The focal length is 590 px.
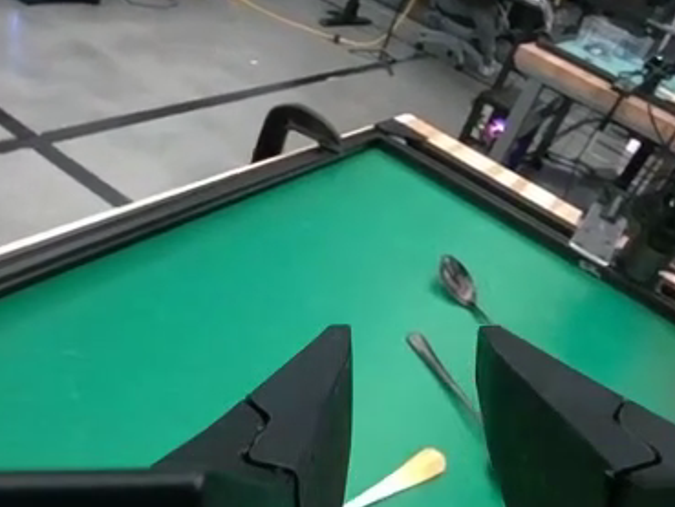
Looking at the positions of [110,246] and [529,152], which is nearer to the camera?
[110,246]

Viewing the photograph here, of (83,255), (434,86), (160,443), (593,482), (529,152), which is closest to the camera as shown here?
(593,482)

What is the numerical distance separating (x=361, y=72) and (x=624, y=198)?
3.156 metres

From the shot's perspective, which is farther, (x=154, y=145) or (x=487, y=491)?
(x=154, y=145)

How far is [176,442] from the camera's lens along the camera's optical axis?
1.110ft

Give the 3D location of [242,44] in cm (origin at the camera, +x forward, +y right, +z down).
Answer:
(343.1, -54.5, -120.5)

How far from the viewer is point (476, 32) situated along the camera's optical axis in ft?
13.813

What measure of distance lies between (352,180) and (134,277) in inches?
12.18

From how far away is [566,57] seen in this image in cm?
193.6

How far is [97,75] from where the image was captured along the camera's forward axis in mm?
2523

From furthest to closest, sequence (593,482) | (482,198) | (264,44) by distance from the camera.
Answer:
(264,44) > (482,198) > (593,482)

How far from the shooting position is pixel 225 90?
111.64 inches

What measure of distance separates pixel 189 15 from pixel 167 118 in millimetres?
1404

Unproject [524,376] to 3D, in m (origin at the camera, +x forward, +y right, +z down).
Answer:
(0.082, 0.026, 0.017)

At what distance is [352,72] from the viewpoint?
12.174 feet

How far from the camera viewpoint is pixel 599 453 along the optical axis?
62 mm

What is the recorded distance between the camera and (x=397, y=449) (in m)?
0.386

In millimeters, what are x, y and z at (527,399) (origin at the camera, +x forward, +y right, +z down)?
(80, 26, 20)

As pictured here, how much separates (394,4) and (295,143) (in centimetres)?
467.9

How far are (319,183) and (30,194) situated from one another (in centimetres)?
143.2

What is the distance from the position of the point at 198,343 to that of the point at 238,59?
3.065m

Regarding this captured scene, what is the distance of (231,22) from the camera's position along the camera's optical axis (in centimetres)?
365.1
